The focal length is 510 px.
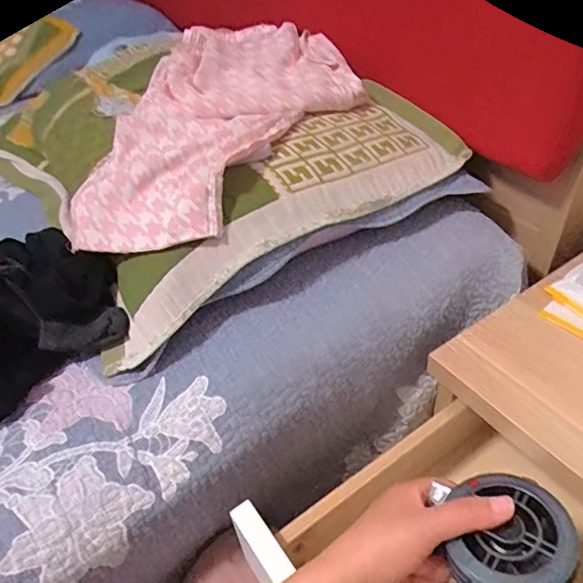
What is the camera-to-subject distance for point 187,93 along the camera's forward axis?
61.5 centimetres

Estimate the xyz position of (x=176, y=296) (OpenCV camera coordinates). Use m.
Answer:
(-0.106, 0.004, 0.468)

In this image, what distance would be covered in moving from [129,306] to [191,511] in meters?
0.194

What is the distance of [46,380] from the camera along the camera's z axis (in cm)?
46.5

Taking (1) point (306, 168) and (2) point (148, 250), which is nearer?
(2) point (148, 250)

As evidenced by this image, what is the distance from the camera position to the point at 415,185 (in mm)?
544

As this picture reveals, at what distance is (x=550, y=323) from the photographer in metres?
0.497

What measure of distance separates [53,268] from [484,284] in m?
0.445

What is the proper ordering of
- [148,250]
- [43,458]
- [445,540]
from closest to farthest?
[445,540]
[43,458]
[148,250]

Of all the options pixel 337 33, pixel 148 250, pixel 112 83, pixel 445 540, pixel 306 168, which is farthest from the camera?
pixel 112 83

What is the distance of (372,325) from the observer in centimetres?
48.9

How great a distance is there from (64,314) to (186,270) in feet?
0.435

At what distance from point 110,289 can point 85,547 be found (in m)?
0.233

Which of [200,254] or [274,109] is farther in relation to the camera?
[274,109]

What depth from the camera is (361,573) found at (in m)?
0.322

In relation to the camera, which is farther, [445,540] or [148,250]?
[148,250]

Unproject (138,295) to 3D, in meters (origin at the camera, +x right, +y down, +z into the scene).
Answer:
(-0.144, 0.004, 0.479)

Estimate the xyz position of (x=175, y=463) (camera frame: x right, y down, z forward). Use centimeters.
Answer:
(-9.5, 14.2, 41.9)

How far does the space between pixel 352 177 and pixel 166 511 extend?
356 millimetres

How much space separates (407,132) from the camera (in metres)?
0.575

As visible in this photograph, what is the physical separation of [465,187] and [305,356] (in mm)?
263

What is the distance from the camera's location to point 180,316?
0.461 meters

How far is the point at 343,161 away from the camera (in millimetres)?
531
